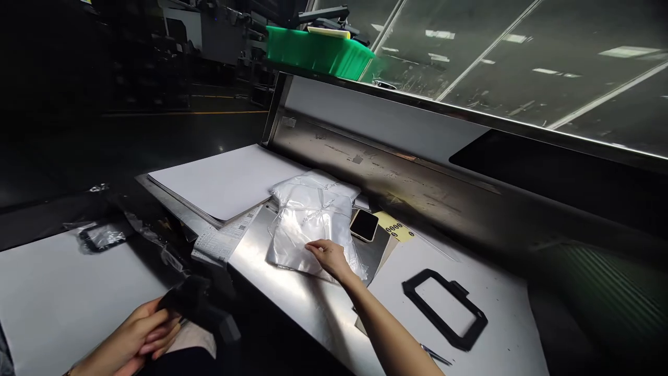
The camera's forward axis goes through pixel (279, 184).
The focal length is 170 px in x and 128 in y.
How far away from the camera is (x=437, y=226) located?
582 mm

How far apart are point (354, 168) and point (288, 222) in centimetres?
40.7

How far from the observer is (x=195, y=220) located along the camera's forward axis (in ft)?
1.37

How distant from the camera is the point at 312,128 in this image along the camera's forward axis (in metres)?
0.66

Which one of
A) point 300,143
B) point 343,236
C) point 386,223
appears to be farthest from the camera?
point 300,143

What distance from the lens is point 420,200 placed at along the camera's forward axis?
57.9 centimetres

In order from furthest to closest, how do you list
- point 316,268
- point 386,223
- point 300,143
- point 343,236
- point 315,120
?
point 300,143, point 315,120, point 386,223, point 343,236, point 316,268

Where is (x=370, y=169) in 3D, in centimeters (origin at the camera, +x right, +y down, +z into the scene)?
(34.1, -7.2, 61.6)

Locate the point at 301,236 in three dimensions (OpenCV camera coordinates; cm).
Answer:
(5.5, 17.4, 41.3)

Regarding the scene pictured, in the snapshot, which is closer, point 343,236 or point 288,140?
point 343,236

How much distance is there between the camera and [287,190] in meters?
0.52

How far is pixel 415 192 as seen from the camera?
1.892 ft

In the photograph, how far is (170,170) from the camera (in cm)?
52.3

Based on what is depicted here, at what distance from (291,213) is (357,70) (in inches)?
21.02

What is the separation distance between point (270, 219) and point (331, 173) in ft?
1.34

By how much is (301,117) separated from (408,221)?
65.3 centimetres

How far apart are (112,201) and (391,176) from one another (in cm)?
100.7

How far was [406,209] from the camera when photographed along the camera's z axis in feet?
2.00

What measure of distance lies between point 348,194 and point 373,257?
0.26 meters

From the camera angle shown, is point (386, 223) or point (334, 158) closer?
point (386, 223)

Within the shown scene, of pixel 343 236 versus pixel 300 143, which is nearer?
pixel 343 236

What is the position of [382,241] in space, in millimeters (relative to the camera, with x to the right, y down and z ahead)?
(311, 228, 495)

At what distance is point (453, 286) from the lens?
0.42 meters
